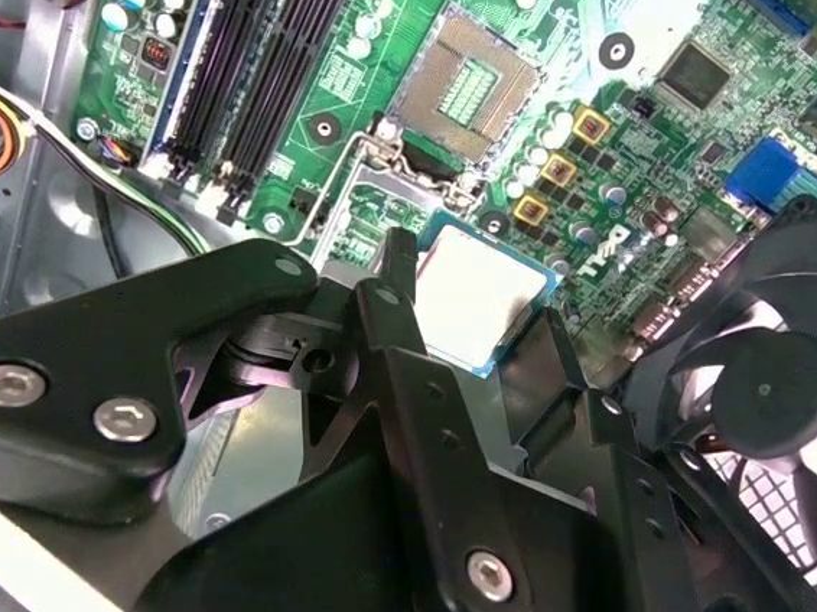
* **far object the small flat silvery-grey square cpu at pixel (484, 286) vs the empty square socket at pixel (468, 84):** empty square socket
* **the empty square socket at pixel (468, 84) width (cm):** 4
